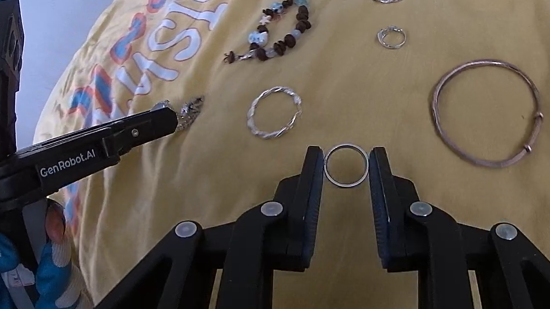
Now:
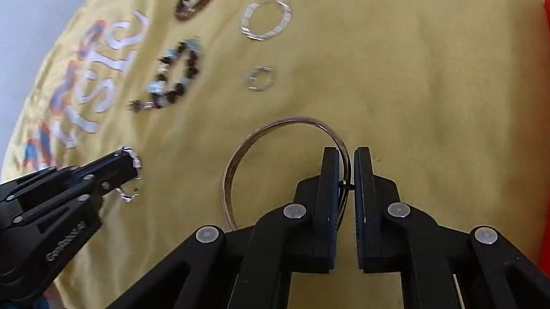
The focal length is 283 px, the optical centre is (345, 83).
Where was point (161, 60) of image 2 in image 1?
[265, 12]
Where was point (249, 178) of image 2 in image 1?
[385, 131]
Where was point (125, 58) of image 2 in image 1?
[213, 9]
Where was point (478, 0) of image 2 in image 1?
out of view
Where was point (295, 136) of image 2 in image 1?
[434, 93]
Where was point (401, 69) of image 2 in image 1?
[527, 44]
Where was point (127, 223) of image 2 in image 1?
[214, 177]
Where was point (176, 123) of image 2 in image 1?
[288, 73]
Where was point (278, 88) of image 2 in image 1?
[413, 48]
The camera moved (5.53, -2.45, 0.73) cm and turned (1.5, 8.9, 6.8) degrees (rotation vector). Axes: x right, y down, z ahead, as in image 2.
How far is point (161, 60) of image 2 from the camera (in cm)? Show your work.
Same point in image 1: (265, 12)
Lens distortion: too large to triangulate
Estimated depth ≈ 22.5 cm
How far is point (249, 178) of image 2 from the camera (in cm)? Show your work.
Same point in image 1: (385, 131)
Lens distortion: too large to triangulate
Estimated depth ≈ 14.7 cm
